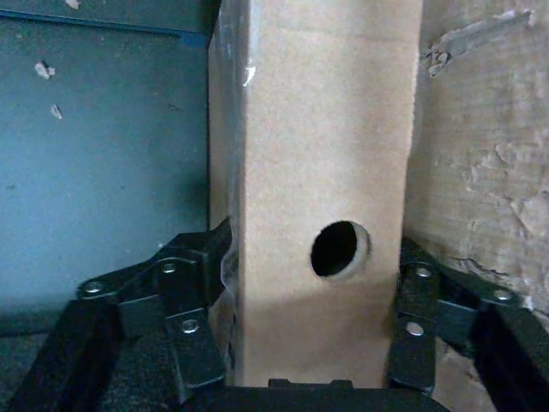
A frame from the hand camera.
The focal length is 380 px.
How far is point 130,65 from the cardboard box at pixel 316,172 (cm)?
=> 18 centimeters.
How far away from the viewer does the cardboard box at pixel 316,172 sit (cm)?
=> 11 centimeters.
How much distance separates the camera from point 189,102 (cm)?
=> 25 centimeters.
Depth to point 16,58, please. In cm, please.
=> 21 centimeters.
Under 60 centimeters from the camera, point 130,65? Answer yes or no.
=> Yes.
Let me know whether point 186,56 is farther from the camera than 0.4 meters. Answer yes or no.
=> No.
